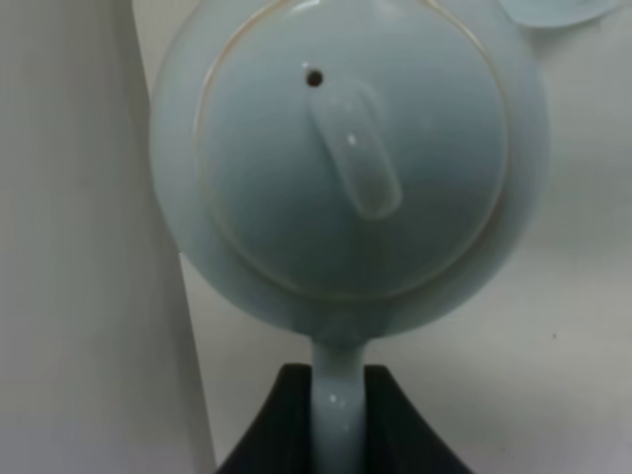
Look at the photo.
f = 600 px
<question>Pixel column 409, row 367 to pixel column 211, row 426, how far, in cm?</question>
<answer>11.0 centimeters</answer>
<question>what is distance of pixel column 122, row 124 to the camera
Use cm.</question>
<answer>32.3 centimeters</answer>
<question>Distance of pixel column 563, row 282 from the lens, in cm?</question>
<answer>19.4 centimeters</answer>
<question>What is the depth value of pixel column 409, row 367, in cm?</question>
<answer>22.4 centimeters</answer>
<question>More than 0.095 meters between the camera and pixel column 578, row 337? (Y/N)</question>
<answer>Y</answer>
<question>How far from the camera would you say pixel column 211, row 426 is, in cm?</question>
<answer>28.3 centimeters</answer>
